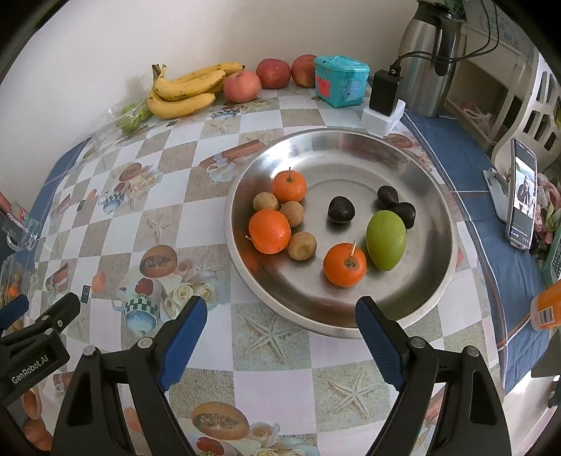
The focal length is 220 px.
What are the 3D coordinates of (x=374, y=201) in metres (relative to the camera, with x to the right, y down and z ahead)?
(0.106, -0.044, 0.221)

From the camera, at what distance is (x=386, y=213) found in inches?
6.88

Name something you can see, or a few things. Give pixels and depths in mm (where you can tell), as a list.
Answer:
- round steel tray [420,168]: 200 mm
- charger [384,102]: 239 mm
- teal box [340,81]: 265 mm
- stand [497,194]
- green mango [385,239]: 165 mm
- steel flask [429,59]

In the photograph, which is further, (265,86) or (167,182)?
(265,86)

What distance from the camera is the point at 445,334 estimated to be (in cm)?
14.8

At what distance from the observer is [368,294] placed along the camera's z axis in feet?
0.577

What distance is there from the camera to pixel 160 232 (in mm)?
226

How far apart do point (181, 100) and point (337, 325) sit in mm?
452

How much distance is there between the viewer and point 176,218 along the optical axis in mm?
233

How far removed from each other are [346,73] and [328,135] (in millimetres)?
145

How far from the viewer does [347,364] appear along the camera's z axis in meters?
0.151

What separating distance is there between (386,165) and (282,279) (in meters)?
0.187

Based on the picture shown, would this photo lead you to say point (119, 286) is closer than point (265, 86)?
Yes

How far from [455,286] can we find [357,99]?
1.099ft

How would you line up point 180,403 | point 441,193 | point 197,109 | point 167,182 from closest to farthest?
point 180,403 < point 441,193 < point 167,182 < point 197,109

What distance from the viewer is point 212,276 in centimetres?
19.6

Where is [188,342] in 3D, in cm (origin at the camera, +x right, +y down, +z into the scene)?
(-4.1, 4.5, 8.3)

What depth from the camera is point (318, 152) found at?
0.245 metres
